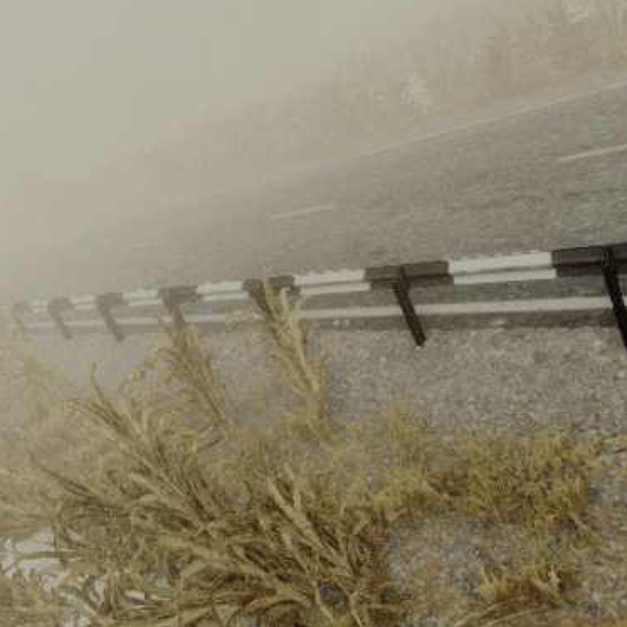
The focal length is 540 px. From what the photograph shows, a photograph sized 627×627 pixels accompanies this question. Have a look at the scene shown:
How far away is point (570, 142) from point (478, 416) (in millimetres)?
5834

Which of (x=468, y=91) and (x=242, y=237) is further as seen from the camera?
(x=468, y=91)

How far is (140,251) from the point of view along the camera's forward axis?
14319 mm

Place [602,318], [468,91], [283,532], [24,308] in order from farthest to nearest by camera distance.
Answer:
1. [468,91]
2. [24,308]
3. [602,318]
4. [283,532]

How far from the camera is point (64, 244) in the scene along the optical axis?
20.3 metres

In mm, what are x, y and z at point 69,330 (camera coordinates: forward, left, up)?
(11635, 5487, -360)

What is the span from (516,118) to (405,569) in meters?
9.77

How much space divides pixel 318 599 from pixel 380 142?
45.2ft

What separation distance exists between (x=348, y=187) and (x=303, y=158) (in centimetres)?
549

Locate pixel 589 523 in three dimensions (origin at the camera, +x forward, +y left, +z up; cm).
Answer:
(424, -182, -136)

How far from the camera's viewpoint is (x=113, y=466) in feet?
22.5

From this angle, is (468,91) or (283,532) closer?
(283,532)

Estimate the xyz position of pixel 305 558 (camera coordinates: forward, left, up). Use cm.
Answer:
(414, 10, -168)

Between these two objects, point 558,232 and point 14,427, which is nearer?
point 558,232

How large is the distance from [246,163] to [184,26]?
28757mm

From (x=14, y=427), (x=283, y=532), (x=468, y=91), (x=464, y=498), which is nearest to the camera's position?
(x=283, y=532)

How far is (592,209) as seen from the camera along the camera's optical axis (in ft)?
23.3

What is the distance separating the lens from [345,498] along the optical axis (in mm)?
4339

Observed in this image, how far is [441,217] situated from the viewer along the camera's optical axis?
28.1ft

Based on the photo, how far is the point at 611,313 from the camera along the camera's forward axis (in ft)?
18.6
